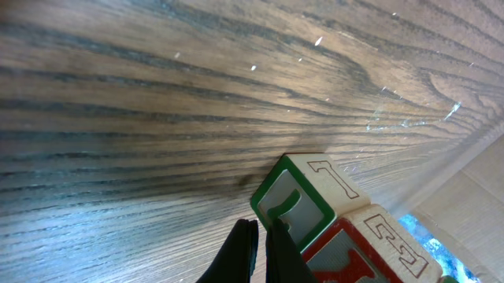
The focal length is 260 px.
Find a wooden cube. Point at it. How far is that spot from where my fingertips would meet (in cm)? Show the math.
Where the fingertips would meet: at (250, 232), depth: about 9.5 cm
Wooden cube: at (307, 192), depth: about 8.9 cm
Forward = object depth - fingertip depth = 8.9 - 9.5 = -0.6 cm
Right of the fingertips: about 2.0 cm
Down from the fingertips: about -1.6 cm
Distance = sqrt(forward^2 + right^2 + down^2) = sqrt((-0.6)^2 + 2.0^2 + (-1.6)^2) = 2.6 cm
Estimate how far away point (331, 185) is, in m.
0.094
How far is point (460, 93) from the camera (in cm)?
17.5
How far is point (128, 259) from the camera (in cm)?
9.0
